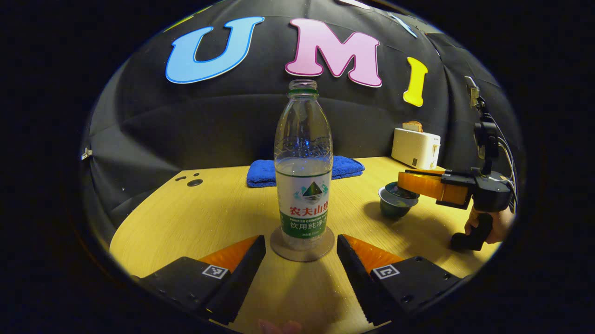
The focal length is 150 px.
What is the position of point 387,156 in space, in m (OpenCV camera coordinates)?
(0.408, -0.074, 0.626)

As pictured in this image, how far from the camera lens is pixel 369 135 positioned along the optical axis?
0.536 metres

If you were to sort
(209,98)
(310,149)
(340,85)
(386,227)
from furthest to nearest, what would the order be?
(340,85) → (209,98) → (386,227) → (310,149)

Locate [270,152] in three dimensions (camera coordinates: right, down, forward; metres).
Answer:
(-0.103, -0.068, 0.501)

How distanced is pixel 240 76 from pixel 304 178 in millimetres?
402

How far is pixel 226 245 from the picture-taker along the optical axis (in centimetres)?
18.4

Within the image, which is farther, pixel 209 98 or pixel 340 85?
pixel 340 85

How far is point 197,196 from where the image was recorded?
318 millimetres

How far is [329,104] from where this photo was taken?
43.2 cm

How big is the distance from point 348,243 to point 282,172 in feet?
0.339

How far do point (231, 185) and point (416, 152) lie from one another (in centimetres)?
66.8

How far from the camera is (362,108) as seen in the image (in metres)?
0.462

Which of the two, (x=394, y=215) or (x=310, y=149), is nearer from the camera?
(x=310, y=149)

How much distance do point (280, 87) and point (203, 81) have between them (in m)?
0.240

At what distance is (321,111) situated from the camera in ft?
0.451

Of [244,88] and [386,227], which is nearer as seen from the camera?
[386,227]

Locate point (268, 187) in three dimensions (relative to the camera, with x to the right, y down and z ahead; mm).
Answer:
(-85, 51, 385)

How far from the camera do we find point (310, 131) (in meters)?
0.131

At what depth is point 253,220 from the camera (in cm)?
25.6

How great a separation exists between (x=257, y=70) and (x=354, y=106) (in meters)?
0.342

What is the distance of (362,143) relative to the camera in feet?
1.806

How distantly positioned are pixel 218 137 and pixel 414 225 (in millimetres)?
576

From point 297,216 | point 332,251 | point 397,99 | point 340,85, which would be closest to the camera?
point 297,216
